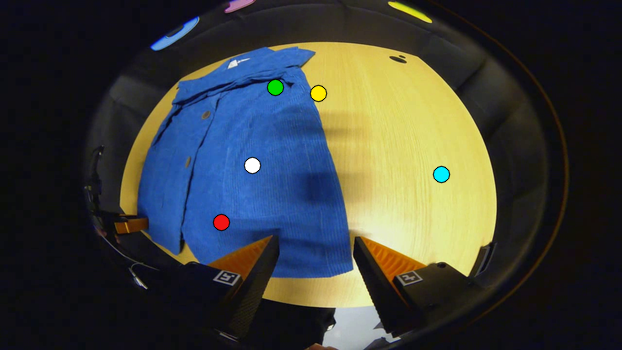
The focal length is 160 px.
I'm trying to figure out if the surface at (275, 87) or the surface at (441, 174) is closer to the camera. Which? the surface at (441, 174)
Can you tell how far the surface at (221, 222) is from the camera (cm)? ~17.2 cm
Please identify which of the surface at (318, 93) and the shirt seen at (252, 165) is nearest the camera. the shirt seen at (252, 165)
